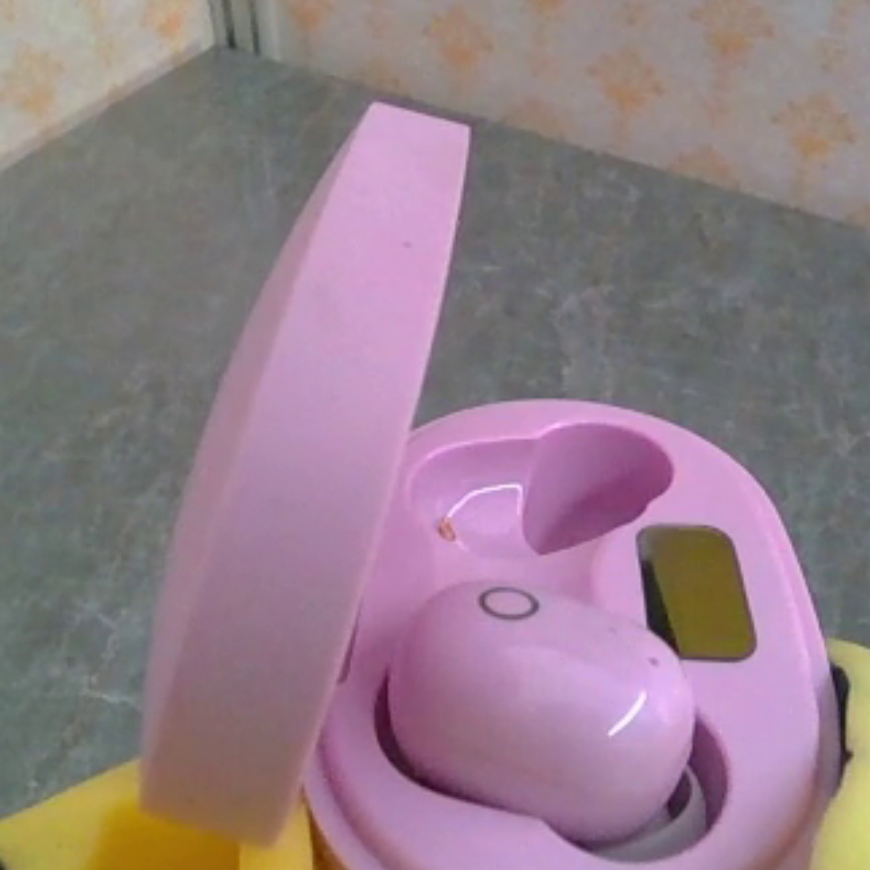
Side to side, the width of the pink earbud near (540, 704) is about 1.4 cm.
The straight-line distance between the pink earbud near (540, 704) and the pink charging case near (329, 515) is 2.4 cm.
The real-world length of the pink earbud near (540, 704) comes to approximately 2.0 cm.
